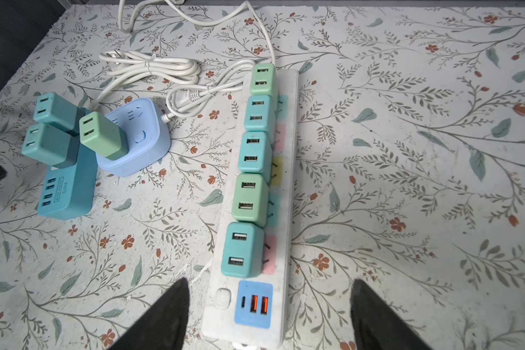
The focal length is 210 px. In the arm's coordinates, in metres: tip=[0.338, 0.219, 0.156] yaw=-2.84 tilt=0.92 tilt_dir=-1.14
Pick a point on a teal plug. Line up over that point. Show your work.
Teal plug: pixel (244, 237)
Where the gripper would land: (288, 282)
Offset right in the image ~ -0.032 m
Offset up in the image ~ 0.033 m
Image right, in the arm's axes = (cos(yaw), sin(yaw)) = (cos(-2.84), sin(-2.84)) = (-0.955, -0.297)
Image up, in the arm's axes = (-sin(yaw), cos(yaw)) = (0.297, -0.955)
Move = offset right * image right + offset up * image up = -0.032 * (-0.955, -0.297) + 0.033 * (0.297, -0.955) = (0.040, -0.022) m
New position = tip + move = (0.338, 0.219) + (0.040, -0.022) = (0.378, 0.197) m
Distance to move = sqrt(0.040**2 + (-0.022)**2) = 0.046 m
Lined up before moving (within 0.02 m)? 0.046 >= 0.02, so no
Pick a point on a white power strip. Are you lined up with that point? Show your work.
White power strip: pixel (219, 326)
Where the gripper would land: (288, 282)
Offset right in the image ~ -0.065 m
Offset up in the image ~ -0.034 m
Image right, in the arm's axes = (cos(yaw), sin(yaw)) = (cos(-2.84), sin(-2.84)) = (-0.955, -0.297)
Image up, in the arm's axes = (-sin(yaw), cos(yaw)) = (0.297, -0.955)
Move = offset right * image right + offset up * image up = -0.065 * (-0.955, -0.297) + (-0.034) * (0.297, -0.955) = (0.052, 0.052) m
New position = tip + move = (0.338, 0.219) + (0.052, 0.052) = (0.390, 0.271) m
Distance to move = sqrt(0.052**2 + 0.052**2) = 0.074 m
Lined up (within 0.02 m)? 0.074 >= 0.02, so no
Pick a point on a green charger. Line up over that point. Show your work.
Green charger: pixel (103, 137)
Where the gripper would land: (288, 282)
Offset right in the image ~ -0.211 m
Offset up in the image ~ 0.146 m
Image right, in the arm's axes = (cos(yaw), sin(yaw)) = (cos(-2.84), sin(-2.84)) = (-0.955, -0.297)
Image up, in the arm's axes = (-sin(yaw), cos(yaw)) = (0.297, -0.955)
Move = offset right * image right + offset up * image up = -0.211 * (-0.955, -0.297) + 0.146 * (0.297, -0.955) = (0.245, -0.077) m
New position = tip + move = (0.338, 0.219) + (0.245, -0.077) = (0.583, 0.142) m
Distance to move = sqrt(0.245**2 + (-0.077)**2) = 0.257 m
Lined up before moving (within 0.02 m)? 0.257 >= 0.02, so no
